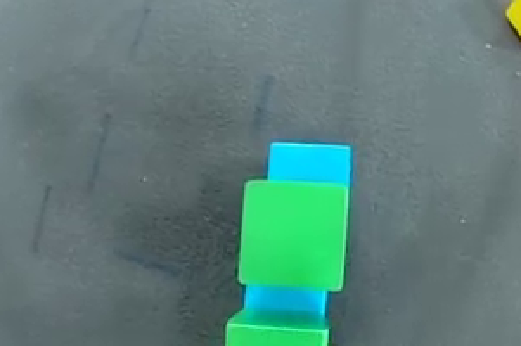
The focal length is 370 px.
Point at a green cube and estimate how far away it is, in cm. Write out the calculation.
Location: (293, 222)
Edges: (290, 286), (297, 182)
Size in the image = √((297 − 290)² + (286 − 182)²) = 104 px
Real size ≈ 3.1 cm
Distance from the camera = focal length × real size ÷ size in the image = 370 × 3.1 ÷ 104 = 11.0 cm
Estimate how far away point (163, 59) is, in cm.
18.0
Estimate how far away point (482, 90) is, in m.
0.155
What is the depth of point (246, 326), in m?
0.103
